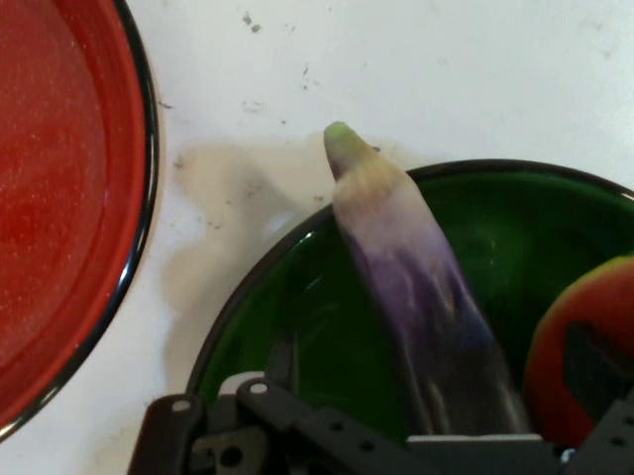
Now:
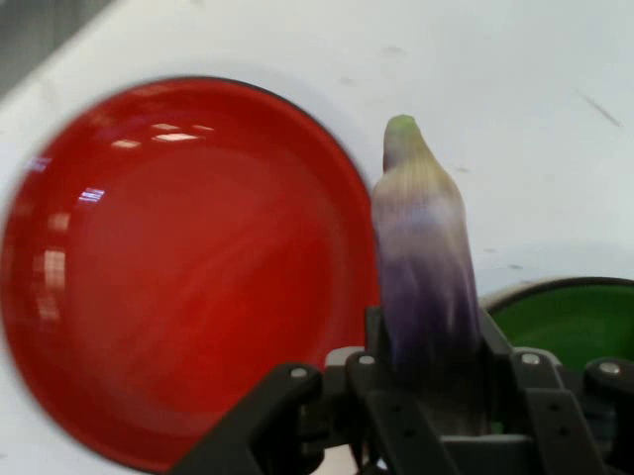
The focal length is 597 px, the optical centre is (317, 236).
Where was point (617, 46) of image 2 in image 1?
out of view
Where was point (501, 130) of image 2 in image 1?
out of view
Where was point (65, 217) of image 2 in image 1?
out of view
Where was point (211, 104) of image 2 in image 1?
out of view
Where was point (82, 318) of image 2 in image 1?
out of view
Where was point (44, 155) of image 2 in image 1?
out of view
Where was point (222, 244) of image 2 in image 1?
out of view
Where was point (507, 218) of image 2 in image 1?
[368, 75]
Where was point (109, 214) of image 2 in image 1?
out of view
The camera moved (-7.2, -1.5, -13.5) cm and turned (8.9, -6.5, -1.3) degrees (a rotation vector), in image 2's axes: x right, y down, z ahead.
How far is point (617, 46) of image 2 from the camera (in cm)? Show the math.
Match in image 1: out of view, so can't triangulate
Depth: about 40.7 cm
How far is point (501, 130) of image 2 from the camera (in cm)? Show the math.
Match in image 1: out of view, so can't triangulate
Depth: about 40.0 cm
